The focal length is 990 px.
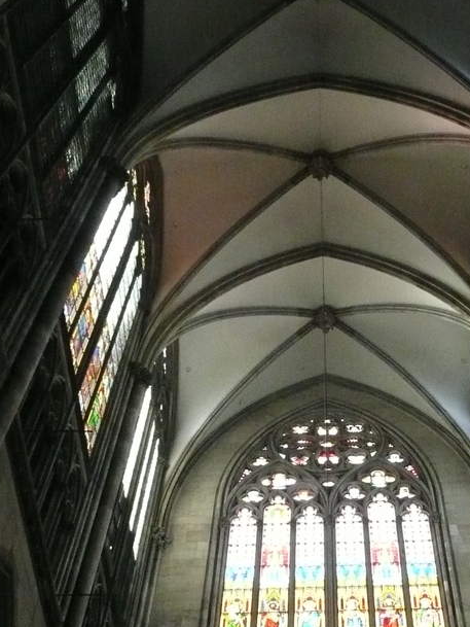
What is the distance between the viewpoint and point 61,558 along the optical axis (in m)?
11.4

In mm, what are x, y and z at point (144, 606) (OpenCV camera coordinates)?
(-1510, 4835, 16149)

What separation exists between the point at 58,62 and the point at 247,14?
400 cm

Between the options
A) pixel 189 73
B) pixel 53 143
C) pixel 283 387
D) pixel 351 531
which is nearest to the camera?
pixel 53 143

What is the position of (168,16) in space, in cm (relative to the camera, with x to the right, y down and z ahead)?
(-94, -423, 1507)

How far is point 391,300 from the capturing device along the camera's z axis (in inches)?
769

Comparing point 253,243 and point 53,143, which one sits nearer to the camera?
point 53,143

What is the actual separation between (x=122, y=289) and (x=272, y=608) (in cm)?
588

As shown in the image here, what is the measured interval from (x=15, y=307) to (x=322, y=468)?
1068 cm

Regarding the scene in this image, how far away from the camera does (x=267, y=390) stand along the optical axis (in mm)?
21435

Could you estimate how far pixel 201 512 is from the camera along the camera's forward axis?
61.0 ft

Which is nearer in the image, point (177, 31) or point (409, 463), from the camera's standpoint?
point (177, 31)

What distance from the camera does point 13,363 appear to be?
31.6 feet

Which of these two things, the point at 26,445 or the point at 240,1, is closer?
the point at 26,445

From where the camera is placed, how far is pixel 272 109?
16573mm

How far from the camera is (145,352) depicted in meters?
16.0

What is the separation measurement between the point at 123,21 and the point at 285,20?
2.45 meters

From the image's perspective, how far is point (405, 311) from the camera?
1952 centimetres

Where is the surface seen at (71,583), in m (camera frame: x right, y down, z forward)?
(-1.90, 3.12, 11.41)

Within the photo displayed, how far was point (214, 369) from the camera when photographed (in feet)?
67.6

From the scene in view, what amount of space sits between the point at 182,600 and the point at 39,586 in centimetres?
660

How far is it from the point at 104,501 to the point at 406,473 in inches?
327

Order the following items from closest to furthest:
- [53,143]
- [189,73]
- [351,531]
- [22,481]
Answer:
[22,481] < [53,143] < [189,73] < [351,531]
